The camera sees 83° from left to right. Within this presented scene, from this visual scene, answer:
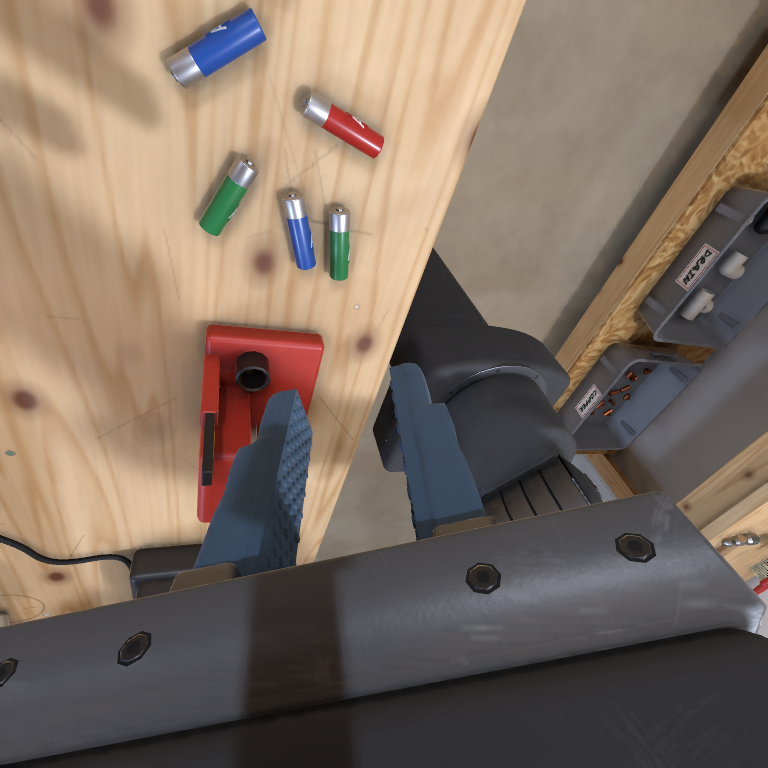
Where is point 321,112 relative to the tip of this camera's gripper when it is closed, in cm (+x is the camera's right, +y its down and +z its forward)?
(-2.3, -15.7, 8.6)

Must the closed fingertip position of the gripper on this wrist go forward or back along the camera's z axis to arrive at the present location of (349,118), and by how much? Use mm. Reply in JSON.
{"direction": "forward", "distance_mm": 93}

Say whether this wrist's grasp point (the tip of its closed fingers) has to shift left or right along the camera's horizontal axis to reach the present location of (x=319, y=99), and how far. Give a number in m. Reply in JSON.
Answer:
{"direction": "left", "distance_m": 0.023}

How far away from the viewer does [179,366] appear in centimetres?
34.7

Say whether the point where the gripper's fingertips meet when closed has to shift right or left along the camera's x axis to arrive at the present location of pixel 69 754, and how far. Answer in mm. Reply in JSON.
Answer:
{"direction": "left", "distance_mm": 26}

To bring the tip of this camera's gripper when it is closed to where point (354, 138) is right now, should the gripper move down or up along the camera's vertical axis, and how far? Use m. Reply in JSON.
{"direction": "up", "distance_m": 0.150}

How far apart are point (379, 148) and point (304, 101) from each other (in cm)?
4.9

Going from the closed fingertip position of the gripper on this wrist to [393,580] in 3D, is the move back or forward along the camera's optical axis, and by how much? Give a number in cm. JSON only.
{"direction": "back", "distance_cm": 9.2}

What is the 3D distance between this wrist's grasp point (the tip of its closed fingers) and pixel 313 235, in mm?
186

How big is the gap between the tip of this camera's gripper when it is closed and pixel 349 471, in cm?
196.0

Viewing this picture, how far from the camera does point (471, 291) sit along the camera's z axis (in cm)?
150.7

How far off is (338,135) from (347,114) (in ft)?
0.039

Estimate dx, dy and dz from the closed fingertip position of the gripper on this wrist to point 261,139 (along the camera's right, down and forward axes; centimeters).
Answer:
(-6.0, -15.0, 9.9)

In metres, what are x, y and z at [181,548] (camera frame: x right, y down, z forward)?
(-0.241, 0.196, 0.513)

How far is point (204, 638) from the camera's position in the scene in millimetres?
60

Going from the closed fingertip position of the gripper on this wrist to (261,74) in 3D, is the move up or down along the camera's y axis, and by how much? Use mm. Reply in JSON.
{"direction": "up", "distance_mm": 173}

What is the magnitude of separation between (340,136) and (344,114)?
1.1 cm

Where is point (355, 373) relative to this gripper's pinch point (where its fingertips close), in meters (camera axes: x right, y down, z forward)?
(-0.014, -0.016, 0.246)

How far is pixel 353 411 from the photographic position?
435mm

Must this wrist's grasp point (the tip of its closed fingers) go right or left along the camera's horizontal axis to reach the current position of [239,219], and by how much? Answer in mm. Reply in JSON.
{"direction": "left", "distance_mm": 82}
